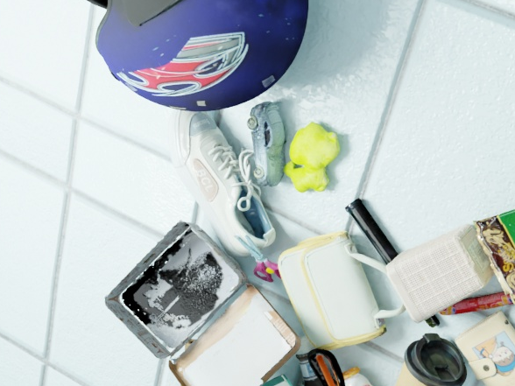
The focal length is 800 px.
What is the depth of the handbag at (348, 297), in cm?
115.0
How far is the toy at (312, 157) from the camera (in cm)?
113.1
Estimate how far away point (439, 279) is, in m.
1.026
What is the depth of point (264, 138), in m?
1.121
